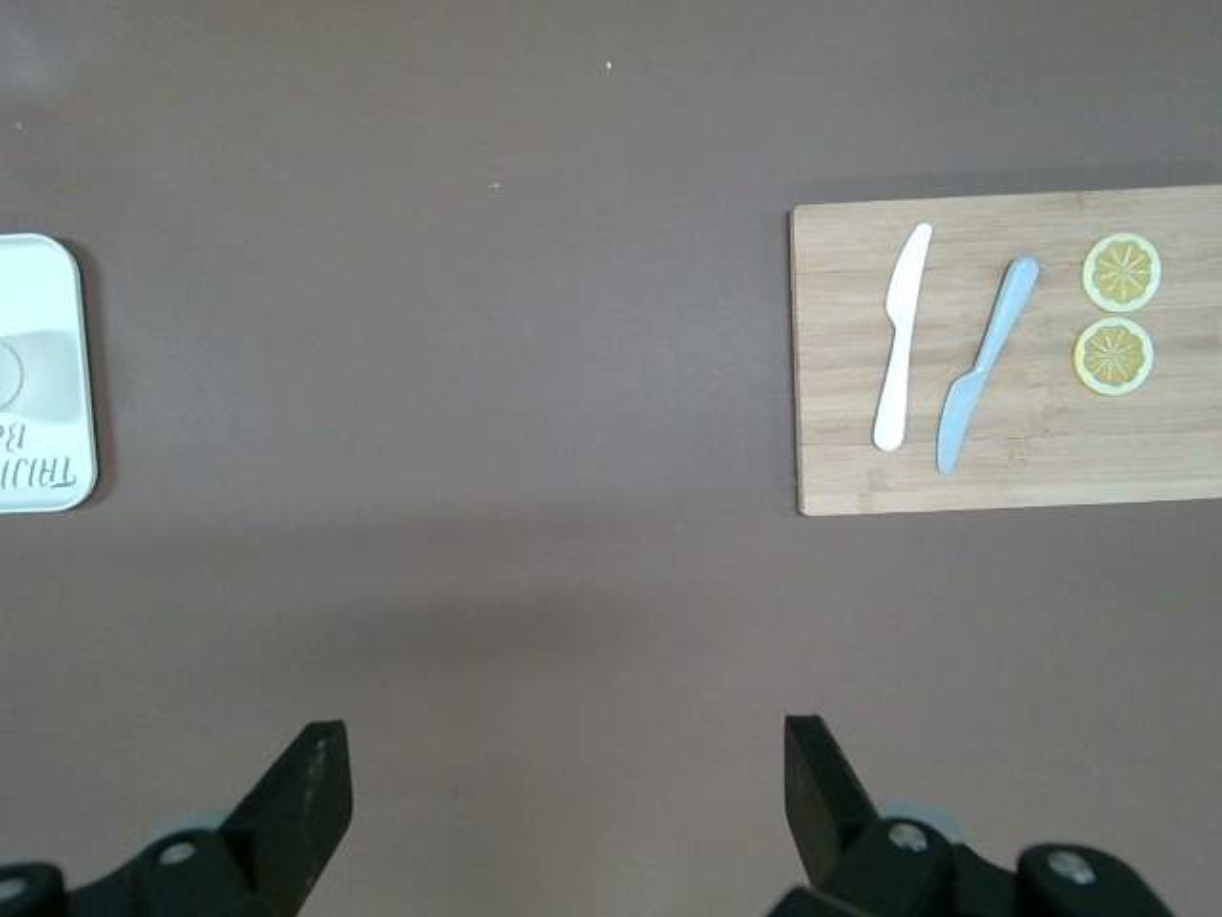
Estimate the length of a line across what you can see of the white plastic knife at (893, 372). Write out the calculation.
Physical size ≈ 16.6 cm
Edge pixels: (883, 450), (913, 230)
Size in pixels = √((913 − 883)² + (450 − 230)²) = 222 px
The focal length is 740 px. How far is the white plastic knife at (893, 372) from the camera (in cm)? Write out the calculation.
Distance from the camera = focal length × physical size ÷ size in pixels = 740 × 16.6 ÷ 222 = 55.3 cm
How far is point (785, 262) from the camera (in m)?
0.57
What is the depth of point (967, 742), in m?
0.59
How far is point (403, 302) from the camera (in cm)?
58.3
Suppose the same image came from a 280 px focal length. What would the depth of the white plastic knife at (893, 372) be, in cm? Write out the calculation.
Distance from the camera = focal length × physical size ÷ size in pixels = 280 × 16.6 ÷ 222 = 20.9 cm
